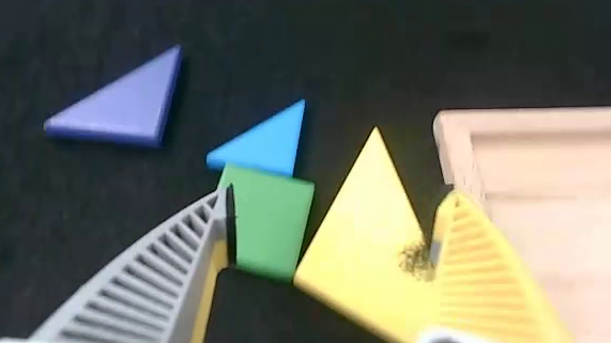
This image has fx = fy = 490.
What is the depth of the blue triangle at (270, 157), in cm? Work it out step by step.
True span ≈ 2.3 cm
Opposite edges: (252, 126), (280, 174)
Span in pixels = √((280 - 252)² + (174 - 126)²) = 56 px
Distance = focal length × true span / span in pixels = 490 × 2.3 / 56 = 20.1 cm
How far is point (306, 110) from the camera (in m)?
0.205
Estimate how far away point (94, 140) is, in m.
0.197
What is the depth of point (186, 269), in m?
0.098
